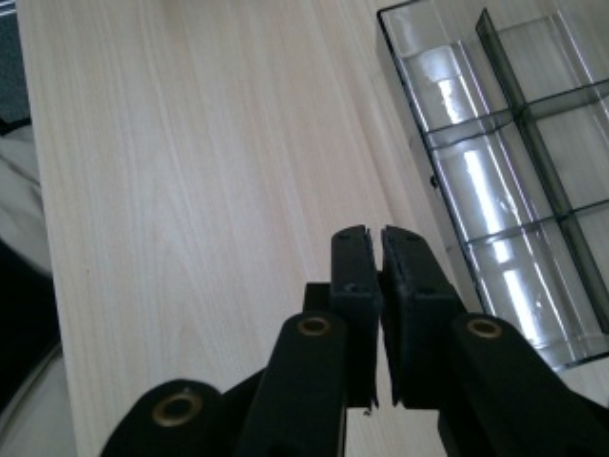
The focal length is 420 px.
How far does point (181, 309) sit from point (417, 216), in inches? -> 5.5 in.
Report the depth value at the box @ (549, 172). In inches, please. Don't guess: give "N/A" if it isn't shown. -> 8.1 in.
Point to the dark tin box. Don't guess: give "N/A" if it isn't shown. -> N/A
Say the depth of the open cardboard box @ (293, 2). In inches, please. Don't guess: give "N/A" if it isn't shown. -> N/A
